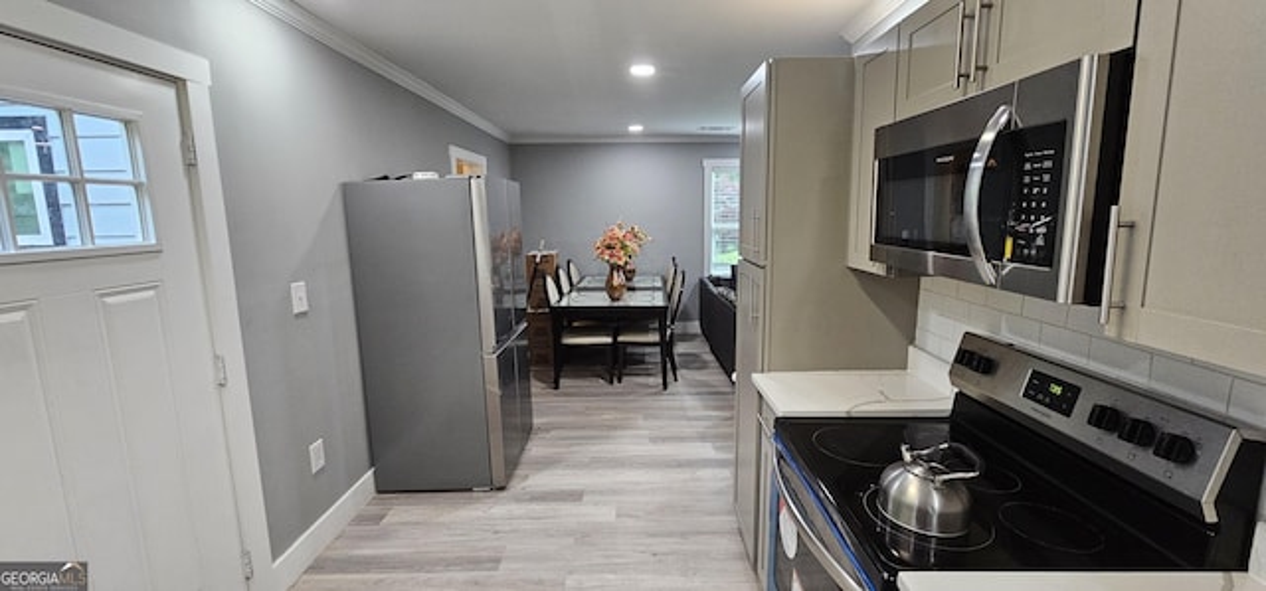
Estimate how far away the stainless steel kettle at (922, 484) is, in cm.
108.1
